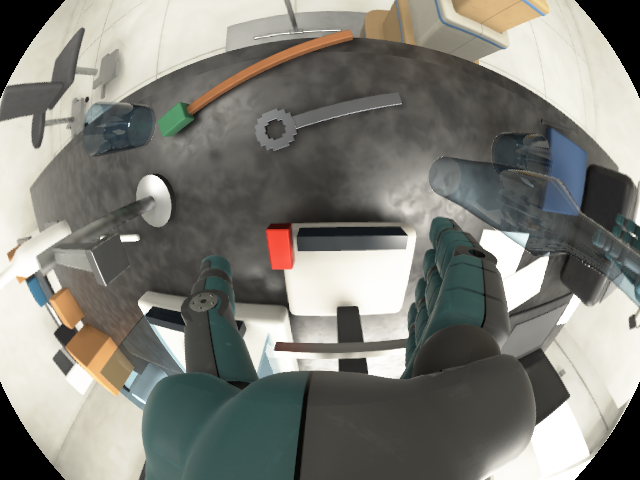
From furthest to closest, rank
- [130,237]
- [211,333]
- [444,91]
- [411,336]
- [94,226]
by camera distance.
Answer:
[130,237]
[444,91]
[94,226]
[411,336]
[211,333]

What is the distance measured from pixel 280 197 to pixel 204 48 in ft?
4.525

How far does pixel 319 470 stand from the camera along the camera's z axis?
0.014 metres

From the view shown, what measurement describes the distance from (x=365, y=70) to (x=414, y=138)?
13.3 centimetres

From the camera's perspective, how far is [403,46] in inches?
8.55

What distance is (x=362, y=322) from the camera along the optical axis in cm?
44.3

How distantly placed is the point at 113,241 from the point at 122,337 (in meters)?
1.028

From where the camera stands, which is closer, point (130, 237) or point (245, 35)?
point (130, 237)

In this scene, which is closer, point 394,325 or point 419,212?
point 419,212

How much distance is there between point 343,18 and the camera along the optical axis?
2.328 ft

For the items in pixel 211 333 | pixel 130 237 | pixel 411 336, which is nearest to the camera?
pixel 211 333

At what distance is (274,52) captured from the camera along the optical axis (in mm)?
232

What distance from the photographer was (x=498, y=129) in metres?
0.256

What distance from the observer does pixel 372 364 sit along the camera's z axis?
518 millimetres

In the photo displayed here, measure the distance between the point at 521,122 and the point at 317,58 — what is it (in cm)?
41.6

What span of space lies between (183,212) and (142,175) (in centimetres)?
13.7

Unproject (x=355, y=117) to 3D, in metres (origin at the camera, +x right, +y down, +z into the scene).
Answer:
(0.053, -0.184, 0.277)

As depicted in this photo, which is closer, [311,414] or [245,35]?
[311,414]

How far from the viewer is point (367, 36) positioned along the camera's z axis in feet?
2.096

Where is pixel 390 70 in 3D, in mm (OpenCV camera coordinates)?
(109, -262, 240)

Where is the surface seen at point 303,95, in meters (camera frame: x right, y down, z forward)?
(-0.025, -0.217, 0.265)

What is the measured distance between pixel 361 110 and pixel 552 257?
704 millimetres

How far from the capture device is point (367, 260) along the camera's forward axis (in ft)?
1.066
